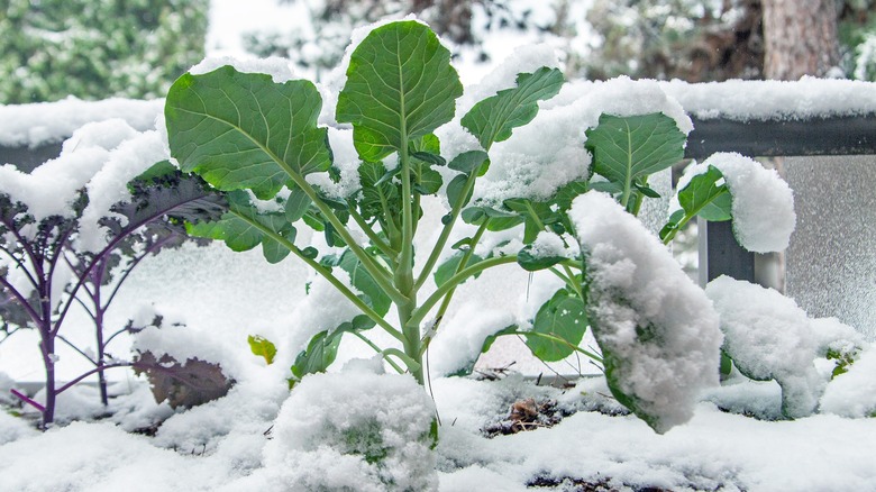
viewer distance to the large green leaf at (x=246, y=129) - 67.0 cm.
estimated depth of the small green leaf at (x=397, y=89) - 66.4 cm.
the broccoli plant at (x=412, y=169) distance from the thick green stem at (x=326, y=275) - 13.6 cm.
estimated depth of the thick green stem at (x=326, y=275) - 76.9 cm.
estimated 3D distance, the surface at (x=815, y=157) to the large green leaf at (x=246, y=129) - 85.9 cm.
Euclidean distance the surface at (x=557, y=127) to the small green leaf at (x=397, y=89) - 19.5 cm.
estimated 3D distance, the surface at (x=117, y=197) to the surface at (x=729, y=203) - 65.5 cm.
